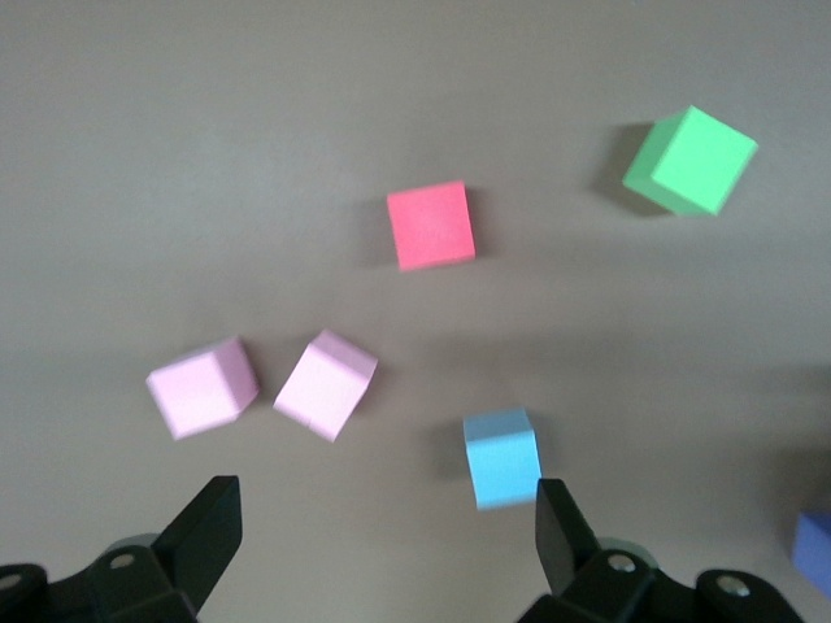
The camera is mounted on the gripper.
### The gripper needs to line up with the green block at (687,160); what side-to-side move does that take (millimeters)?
217 millimeters right

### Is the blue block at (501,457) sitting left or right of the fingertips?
Right

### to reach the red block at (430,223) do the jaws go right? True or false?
True

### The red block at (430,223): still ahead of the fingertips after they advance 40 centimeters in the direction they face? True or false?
False

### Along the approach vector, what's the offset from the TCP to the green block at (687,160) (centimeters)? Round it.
24 centimeters

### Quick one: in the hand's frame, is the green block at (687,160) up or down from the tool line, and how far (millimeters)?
163 millimeters up

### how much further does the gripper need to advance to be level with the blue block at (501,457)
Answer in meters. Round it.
0.27 meters

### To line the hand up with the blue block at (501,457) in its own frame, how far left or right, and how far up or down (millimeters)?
81 millimeters right / 84 millimeters down

